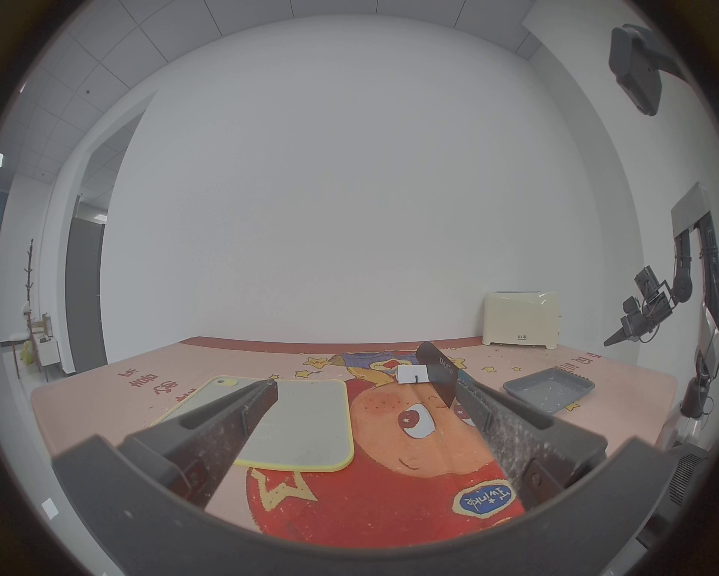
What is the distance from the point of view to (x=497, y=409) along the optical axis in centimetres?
6.2

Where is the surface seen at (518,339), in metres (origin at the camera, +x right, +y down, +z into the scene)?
(0.447, 0.145, 0.455)

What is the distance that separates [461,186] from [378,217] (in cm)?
33.7

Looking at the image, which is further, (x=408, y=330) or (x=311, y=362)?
(x=408, y=330)

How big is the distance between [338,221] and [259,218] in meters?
0.27

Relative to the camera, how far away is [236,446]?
0.06 meters

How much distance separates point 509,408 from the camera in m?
0.06

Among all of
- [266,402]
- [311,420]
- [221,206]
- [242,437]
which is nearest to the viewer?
[242,437]

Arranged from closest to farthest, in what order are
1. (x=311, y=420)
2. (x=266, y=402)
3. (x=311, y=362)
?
(x=266, y=402) → (x=311, y=420) → (x=311, y=362)

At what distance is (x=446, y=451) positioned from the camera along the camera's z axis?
162 millimetres

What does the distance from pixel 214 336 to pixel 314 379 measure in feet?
1.59

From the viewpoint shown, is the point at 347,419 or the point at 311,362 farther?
the point at 311,362

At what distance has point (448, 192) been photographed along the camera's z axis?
0.61 metres

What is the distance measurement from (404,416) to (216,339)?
2.098 feet

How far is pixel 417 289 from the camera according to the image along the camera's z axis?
23.97 inches

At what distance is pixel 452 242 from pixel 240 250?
71.4cm

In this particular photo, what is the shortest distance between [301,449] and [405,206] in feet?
2.17

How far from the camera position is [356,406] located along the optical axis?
0.864 ft

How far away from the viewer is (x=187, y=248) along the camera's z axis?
566mm

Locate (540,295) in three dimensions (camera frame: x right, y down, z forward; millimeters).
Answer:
(498, 17, 428)

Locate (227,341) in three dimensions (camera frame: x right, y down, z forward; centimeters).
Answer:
(-43.9, 17.1, 55.0)

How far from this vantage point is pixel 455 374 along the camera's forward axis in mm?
243
